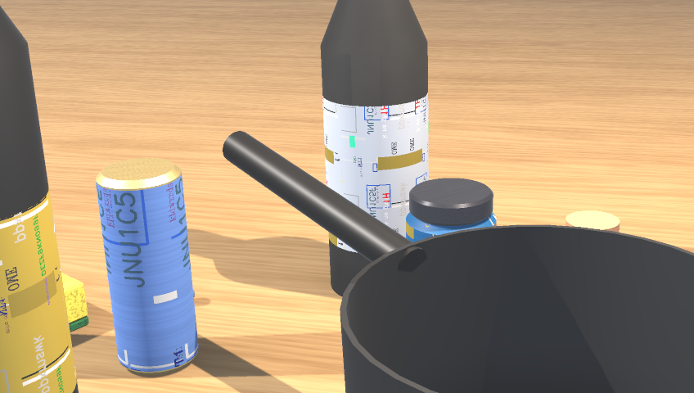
* **less depth (the can at [148, 264] vs the spot at pixel [85, 319]):** The can at [148, 264]
* **Distance (the spot at pixel [85, 319], the can at [148, 264]):** 5.0 in
* **the spot at pixel [212, 142] distance from viewpoint:** 44.5 in
* **lens-to-spot at pixel [162, 182] distance:** 23.7 in
* **estimated 3D distance, the spot at pixel [162, 182] to the spot at pixel [430, 169]:** 18.0 in
* **direct distance the spot at pixel [120, 262]–the spot at pixel [272, 51]:** 40.1 in
* **the spot at pixel [430, 169] observed depth:** 39.9 in
